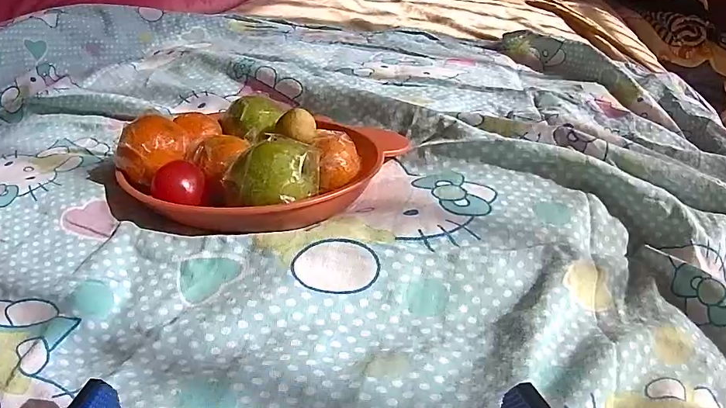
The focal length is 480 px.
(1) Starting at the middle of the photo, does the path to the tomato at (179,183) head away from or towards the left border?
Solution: Towards.
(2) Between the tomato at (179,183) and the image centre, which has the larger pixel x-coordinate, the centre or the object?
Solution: The centre.
